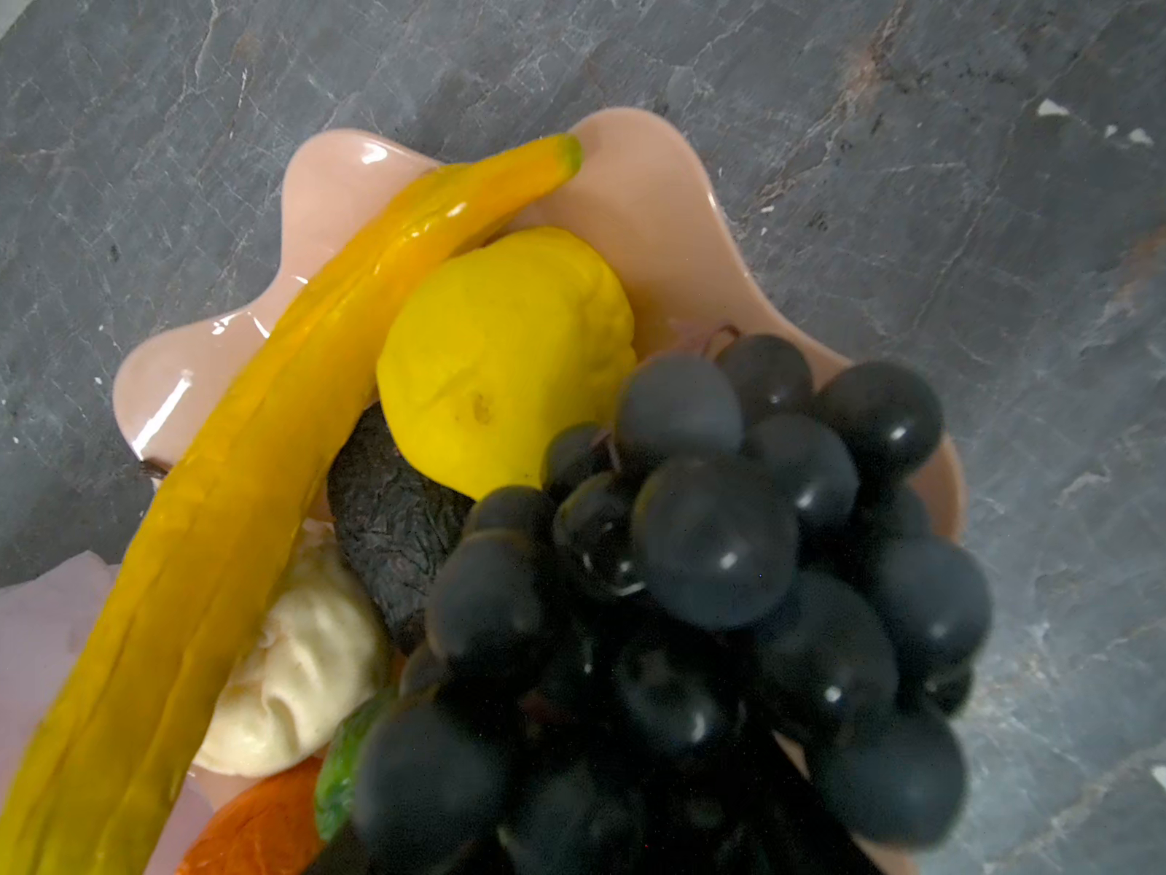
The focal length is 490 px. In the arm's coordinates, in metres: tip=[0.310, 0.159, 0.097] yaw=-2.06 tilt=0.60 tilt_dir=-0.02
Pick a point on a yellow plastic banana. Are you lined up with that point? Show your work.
Yellow plastic banana: at (115, 742)
Where the gripper would land if it went straight down: (660, 600)
Offset right in the picture ≈ -0.092 m
Offset up in the picture ≈ -0.006 m
Picture right, in the arm's axes = (cos(yaw), sin(yaw)) = (cos(-2.06), sin(-2.06)) = (-0.470, -0.883)
Picture up, in the arm's axes = (-sin(yaw), cos(yaw)) = (0.883, -0.470)
Move = offset right * picture right + offset up * picture up = -0.092 * (-0.470, -0.883) + (-0.006) * (0.883, -0.470) = (0.038, 0.084) m
Target = tip + move = (0.310, 0.159) + (0.038, 0.084) = (0.348, 0.243) m
Length of the move = sqrt(0.038^2 + 0.084^2) = 0.092 m
Lined up (within 0.02 m)? 0.092 >= 0.02, so no
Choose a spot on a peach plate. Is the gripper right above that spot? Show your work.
Peach plate: at (164, 375)
Where the gripper would land if it went straight down: (660, 600)
Offset right in the picture ≈ -0.154 m
Offset up in the picture ≈ 0.075 m
Picture right, in the arm's axes = (cos(yaw), sin(yaw)) = (cos(-2.06), sin(-2.06)) = (-0.470, -0.883)
Picture up, in the arm's axes = (-sin(yaw), cos(yaw)) = (0.883, -0.470)
Move = offset right * picture right + offset up * picture up = -0.154 * (-0.470, -0.883) + 0.075 * (0.883, -0.470) = (0.139, 0.101) m
Target = tip + move = (0.310, 0.159) + (0.139, 0.101) = (0.449, 0.260) m
Length of the move = sqrt(0.139^2 + 0.101^2) = 0.172 m
Lined up (within 0.02 m)? 0.172 >= 0.02, so no
